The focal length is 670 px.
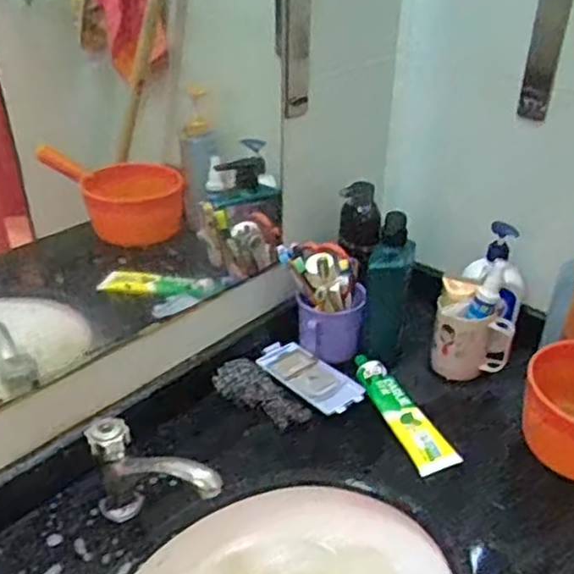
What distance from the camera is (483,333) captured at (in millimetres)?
857

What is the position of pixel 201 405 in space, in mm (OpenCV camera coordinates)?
(-107, 149, 838)

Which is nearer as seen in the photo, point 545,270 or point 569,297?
point 569,297

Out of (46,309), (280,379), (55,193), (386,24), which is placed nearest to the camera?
(280,379)

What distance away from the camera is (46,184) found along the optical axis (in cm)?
178.4

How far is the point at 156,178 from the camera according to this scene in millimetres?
1206

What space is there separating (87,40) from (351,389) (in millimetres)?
853

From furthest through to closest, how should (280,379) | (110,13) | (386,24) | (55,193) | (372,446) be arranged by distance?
(55,193) > (110,13) > (386,24) > (280,379) > (372,446)

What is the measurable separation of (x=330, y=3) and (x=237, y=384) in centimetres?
59.1

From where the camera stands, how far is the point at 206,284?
1.05 meters

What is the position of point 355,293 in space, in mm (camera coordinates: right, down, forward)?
(91, 9, 871)

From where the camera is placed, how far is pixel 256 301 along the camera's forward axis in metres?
1.14

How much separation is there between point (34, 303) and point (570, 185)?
809mm

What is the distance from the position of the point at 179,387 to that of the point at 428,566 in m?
0.36

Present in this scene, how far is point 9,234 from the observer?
7.924 feet

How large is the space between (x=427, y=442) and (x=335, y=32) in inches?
25.14

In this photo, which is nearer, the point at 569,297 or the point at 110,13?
the point at 569,297

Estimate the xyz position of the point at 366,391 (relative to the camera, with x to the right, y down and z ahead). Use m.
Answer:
(0.101, 0.134, 0.841)

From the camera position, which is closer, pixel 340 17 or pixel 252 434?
pixel 252 434

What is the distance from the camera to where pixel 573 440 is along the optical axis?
0.71 m

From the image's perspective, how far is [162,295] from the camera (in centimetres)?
104.6

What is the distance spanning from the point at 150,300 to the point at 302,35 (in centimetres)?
46.1

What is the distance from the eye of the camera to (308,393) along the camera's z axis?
2.746ft
